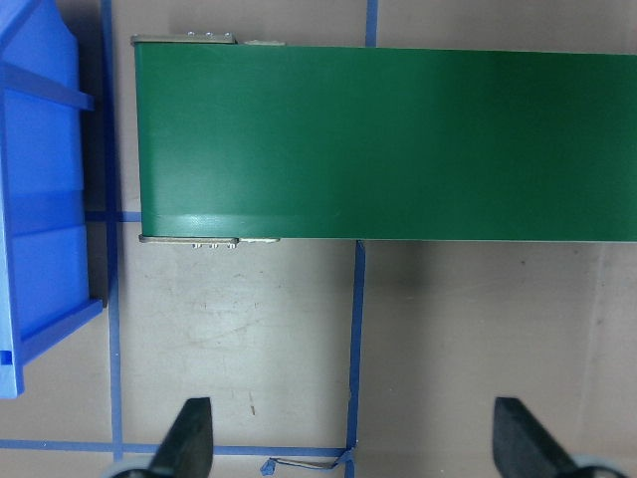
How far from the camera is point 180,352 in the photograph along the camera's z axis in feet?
1.512

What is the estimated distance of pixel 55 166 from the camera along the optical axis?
37.9cm

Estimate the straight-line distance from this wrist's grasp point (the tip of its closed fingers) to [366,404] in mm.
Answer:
333

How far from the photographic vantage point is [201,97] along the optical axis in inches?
14.23

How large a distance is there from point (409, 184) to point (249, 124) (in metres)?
0.137

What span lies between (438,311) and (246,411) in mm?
220

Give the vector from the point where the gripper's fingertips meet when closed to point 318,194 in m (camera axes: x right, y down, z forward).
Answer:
(-0.014, -0.095, 0.214)

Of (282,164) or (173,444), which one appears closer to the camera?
(173,444)

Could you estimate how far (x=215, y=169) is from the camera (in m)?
0.370

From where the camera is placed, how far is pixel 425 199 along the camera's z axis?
37.6cm

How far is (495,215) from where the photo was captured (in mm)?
379

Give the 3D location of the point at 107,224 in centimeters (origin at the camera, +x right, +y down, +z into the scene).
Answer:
(-20.4, -1.6, 44.1)

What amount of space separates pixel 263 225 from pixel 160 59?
150 mm

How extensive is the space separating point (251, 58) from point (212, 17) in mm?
95

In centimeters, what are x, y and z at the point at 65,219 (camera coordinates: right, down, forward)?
(-22.1, -1.8, 39.8)

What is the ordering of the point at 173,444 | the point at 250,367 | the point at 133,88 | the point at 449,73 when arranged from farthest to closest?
the point at 250,367 → the point at 133,88 → the point at 449,73 → the point at 173,444

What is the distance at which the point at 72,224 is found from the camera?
0.410 metres

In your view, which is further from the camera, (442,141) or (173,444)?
(442,141)

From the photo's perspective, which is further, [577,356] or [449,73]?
[577,356]

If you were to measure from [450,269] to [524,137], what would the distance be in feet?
0.469

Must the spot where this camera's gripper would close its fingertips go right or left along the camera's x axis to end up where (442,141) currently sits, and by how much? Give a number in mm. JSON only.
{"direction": "right", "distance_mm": 85}

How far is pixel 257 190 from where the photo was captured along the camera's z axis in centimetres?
37.2

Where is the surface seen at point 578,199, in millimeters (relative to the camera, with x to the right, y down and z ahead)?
(212, -34, 379)

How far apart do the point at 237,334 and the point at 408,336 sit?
17.1 cm

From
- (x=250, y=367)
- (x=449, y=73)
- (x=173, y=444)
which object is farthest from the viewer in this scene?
(x=250, y=367)

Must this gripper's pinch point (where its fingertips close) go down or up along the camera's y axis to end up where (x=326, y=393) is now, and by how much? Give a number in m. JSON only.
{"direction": "down", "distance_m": 0.098}

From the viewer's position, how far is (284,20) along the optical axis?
0.419 metres
